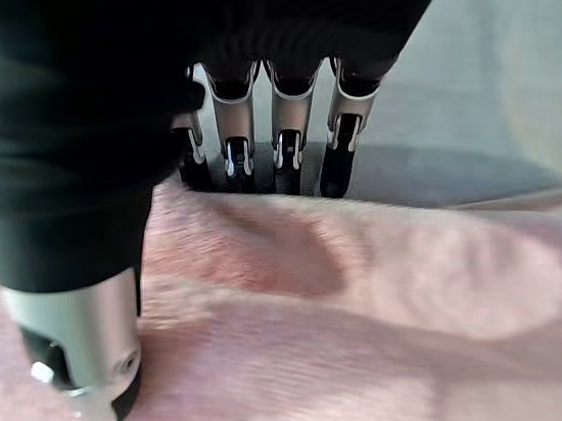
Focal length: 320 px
Q1. which one closer to camera, the spot at (415, 11) or the spot at (522, 148)?
A1. the spot at (415, 11)

Q2. which one closer to camera, the spot at (128, 313) or the spot at (256, 64)?
A2. the spot at (128, 313)

Q3. Distance between the spot at (128, 313) and the spot at (522, 148) please
Give it in centimetres. A rough figure will do. Write numbers in words.
A3. twenty-four centimetres

Q4. Tell me if the spot at (26, 327) is nearer to the camera than 10 centimetres. (Y/N)
A4. Y

Q5. What's the depth of the spot at (123, 226) in this frame in centimetres? A rough figure will do. Write numbers in words.
A5. six centimetres

Q6. What's the depth of the spot at (80, 281) in this frame in centimetres? A rough figure will do. Write numbers in words.
A6. six centimetres

Q7. how far between the spot at (80, 281) and the spot at (415, 11)
Give it in centimetres. A rough figure will do. Write numbers in words.
A7. nine centimetres

